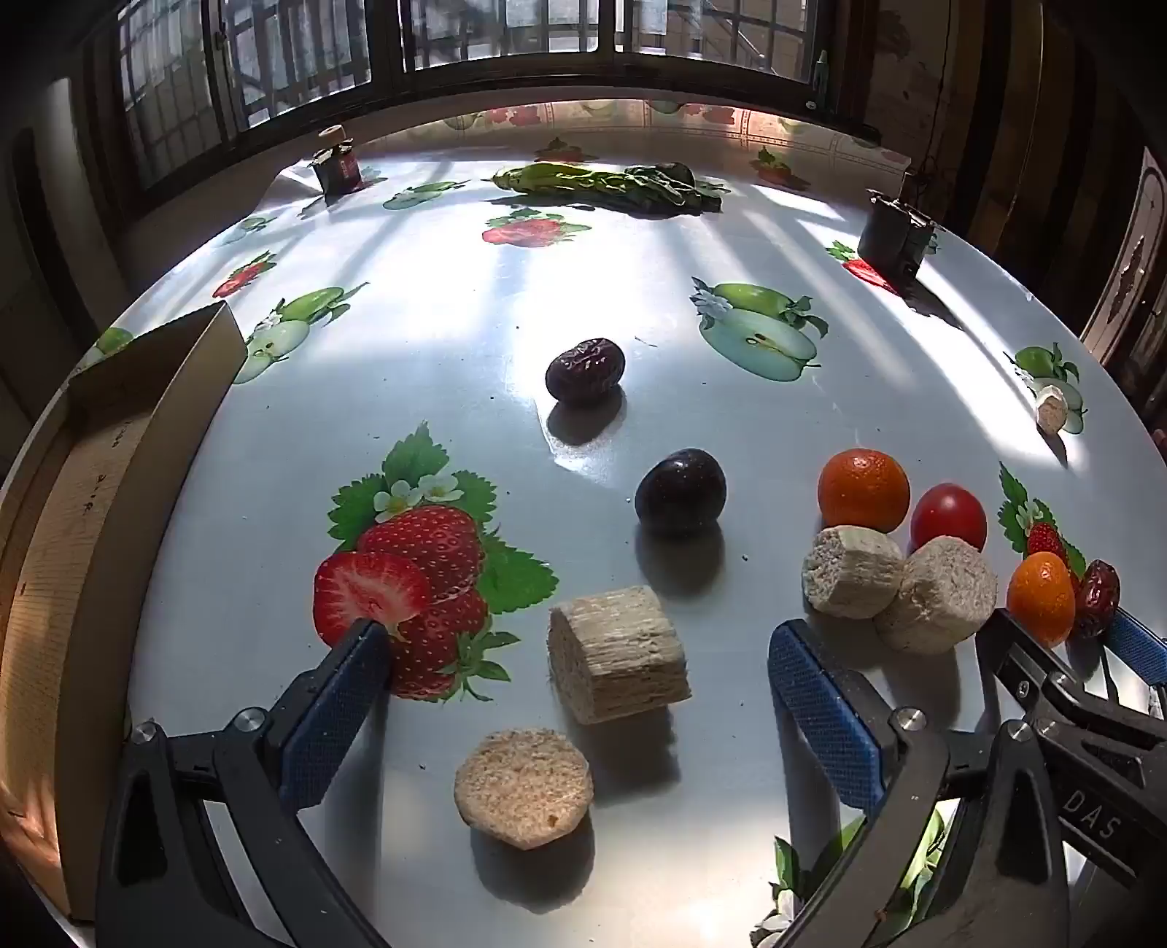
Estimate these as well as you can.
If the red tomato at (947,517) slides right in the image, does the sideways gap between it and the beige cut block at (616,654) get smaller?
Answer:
no
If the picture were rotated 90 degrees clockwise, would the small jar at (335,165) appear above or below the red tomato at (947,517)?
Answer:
above
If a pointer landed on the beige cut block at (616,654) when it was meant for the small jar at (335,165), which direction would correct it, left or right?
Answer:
left
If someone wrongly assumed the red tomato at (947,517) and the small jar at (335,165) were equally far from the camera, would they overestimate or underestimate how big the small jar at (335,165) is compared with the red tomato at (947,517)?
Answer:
underestimate
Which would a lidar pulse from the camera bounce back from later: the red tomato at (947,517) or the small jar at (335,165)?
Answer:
the small jar
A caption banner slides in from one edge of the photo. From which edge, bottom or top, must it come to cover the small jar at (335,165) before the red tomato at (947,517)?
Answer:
top
